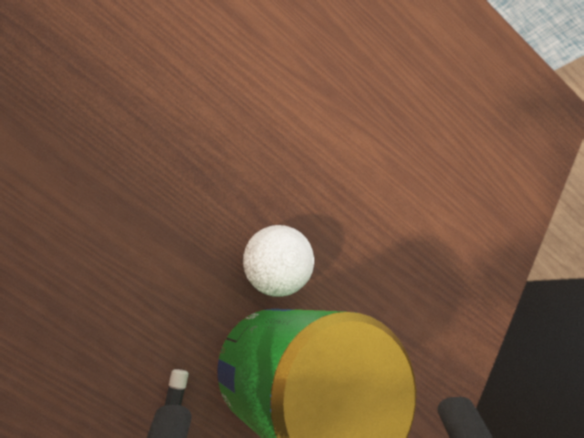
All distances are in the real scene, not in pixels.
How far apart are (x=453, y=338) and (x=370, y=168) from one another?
0.152m

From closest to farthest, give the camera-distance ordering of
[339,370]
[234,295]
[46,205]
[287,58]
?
1. [339,370]
2. [46,205]
3. [234,295]
4. [287,58]

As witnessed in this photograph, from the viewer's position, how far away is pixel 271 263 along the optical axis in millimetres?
264

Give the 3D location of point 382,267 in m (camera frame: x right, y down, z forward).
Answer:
(0.070, 0.038, 0.342)

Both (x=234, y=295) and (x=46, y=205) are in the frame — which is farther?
(x=234, y=295)

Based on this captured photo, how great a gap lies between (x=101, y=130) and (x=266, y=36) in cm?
14.3

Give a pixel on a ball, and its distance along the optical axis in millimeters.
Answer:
(278, 260), 264 millimeters

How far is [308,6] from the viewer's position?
358 mm

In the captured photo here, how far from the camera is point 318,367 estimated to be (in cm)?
19.3

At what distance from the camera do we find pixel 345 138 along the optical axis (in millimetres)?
350

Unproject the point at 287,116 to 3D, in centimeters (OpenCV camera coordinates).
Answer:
(-0.3, -7.7, 33.4)

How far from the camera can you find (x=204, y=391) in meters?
0.278

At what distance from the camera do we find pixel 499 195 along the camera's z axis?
0.402 m

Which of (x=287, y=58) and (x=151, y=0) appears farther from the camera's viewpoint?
(x=287, y=58)

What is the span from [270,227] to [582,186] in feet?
6.272

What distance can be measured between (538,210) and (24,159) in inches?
16.58

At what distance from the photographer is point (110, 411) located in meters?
0.257

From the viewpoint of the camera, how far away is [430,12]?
40.9 cm

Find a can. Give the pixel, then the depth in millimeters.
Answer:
(318, 376), 192 millimeters
